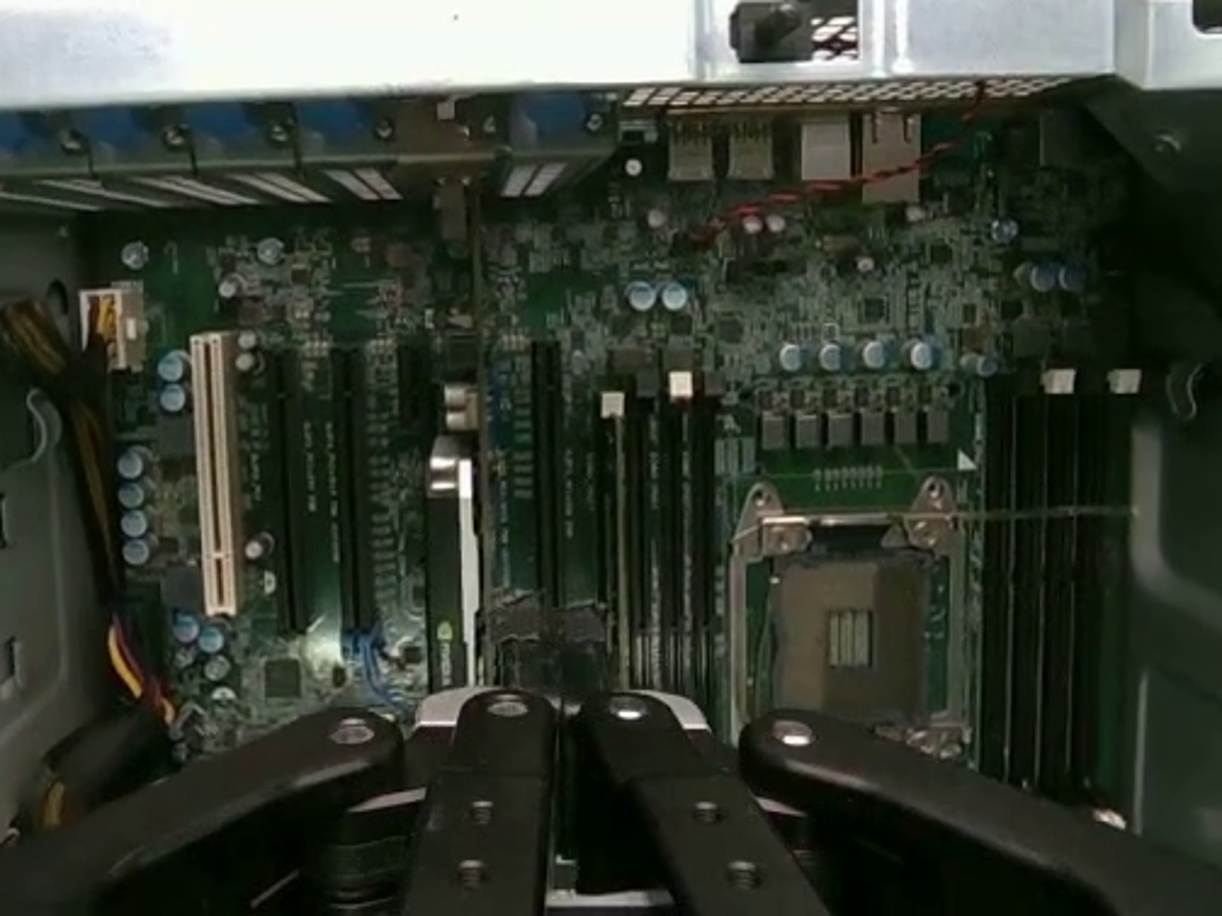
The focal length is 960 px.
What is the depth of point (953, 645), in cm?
30.7
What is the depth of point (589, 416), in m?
0.300
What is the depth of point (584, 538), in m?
0.302
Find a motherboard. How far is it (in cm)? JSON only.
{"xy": [657, 421], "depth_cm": 29.7}
